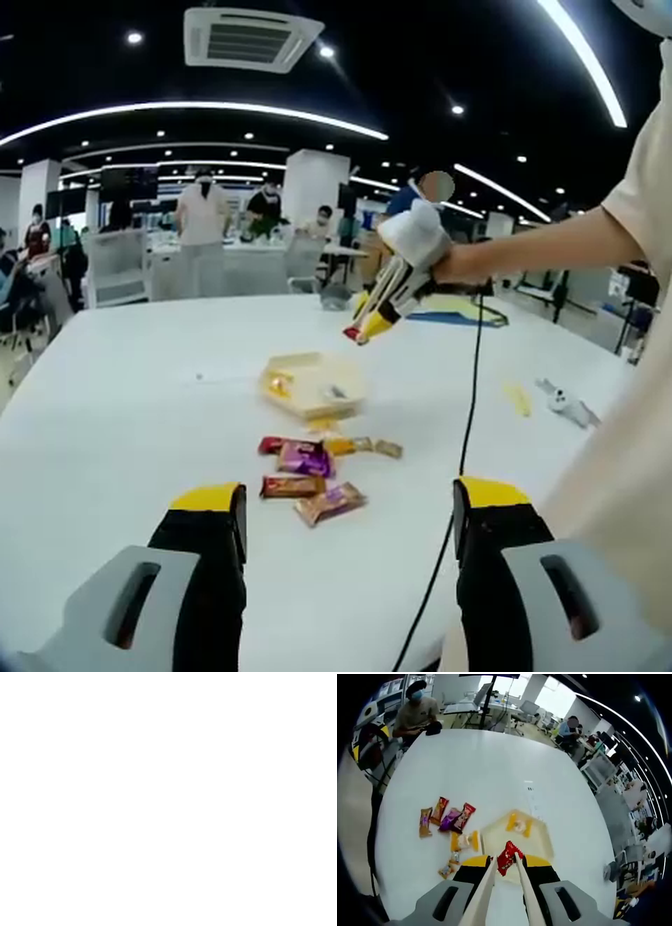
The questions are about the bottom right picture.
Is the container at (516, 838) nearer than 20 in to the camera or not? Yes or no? Yes
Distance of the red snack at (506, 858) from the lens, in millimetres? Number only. 132
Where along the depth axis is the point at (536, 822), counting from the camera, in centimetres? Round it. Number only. 33
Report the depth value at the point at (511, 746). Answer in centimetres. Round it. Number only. 58
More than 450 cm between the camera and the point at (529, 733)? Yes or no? No
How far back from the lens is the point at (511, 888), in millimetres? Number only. 231
